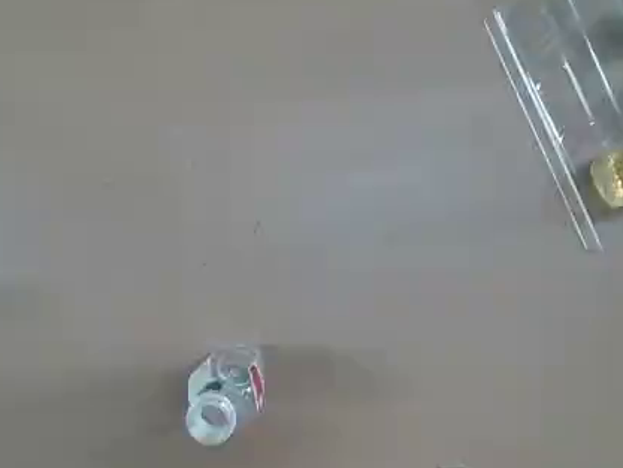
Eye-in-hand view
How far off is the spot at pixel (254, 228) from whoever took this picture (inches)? 26.2 inches
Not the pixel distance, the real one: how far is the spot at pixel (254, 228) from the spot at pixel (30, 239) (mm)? 261 millimetres
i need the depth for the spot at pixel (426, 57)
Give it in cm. 67.2 centimetres
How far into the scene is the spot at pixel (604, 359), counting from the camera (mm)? 659 millimetres
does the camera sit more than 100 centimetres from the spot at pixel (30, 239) nope
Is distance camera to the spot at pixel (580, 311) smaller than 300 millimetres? nope
